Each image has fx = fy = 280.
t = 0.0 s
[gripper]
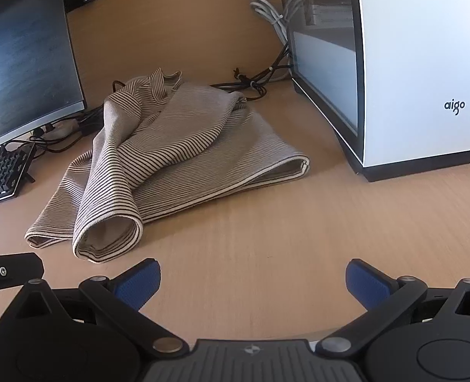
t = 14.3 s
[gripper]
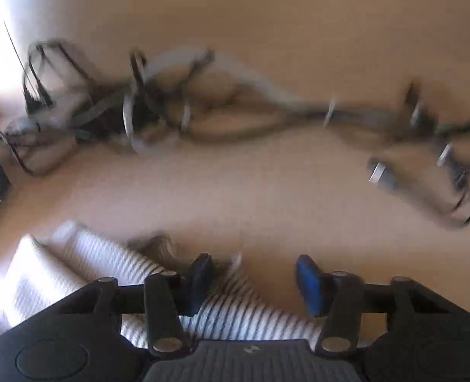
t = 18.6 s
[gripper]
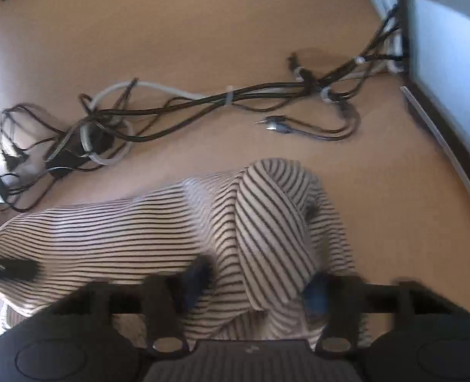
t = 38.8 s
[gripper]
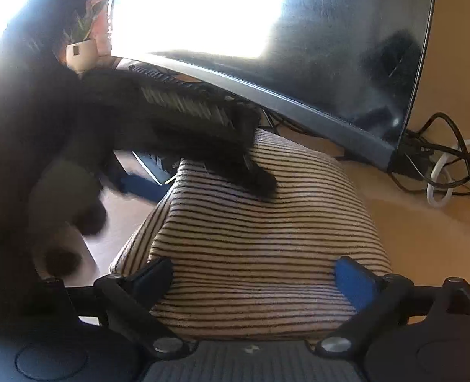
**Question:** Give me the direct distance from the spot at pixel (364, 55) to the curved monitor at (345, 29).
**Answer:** 0.7 in

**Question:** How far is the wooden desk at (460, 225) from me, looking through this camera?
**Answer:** 9.4 in

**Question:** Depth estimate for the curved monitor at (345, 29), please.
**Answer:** 4.9 in

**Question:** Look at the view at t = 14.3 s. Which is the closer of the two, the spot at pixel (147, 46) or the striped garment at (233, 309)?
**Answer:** the striped garment at (233, 309)

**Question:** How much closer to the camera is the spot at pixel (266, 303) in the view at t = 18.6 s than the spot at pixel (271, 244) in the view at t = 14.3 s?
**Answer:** 3.2 in

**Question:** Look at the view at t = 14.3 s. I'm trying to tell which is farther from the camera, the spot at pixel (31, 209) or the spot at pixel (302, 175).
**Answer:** the spot at pixel (31, 209)

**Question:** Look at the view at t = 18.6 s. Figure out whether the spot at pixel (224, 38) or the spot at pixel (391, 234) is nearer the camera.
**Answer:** the spot at pixel (391, 234)

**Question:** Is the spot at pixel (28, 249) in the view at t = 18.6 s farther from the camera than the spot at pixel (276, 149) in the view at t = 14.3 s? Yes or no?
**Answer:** no

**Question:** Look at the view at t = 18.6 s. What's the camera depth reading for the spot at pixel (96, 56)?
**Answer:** 12.5 in

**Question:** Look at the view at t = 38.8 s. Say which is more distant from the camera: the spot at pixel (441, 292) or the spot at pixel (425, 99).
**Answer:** the spot at pixel (425, 99)

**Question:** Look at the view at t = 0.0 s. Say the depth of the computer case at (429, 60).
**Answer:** 7.3 in

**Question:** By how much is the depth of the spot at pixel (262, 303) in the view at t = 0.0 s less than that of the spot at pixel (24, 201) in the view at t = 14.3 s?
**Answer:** 3.3 in

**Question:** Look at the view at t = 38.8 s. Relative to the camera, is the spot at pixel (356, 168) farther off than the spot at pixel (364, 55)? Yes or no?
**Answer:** yes

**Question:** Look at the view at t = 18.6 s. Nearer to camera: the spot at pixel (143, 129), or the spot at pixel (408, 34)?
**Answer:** the spot at pixel (408, 34)

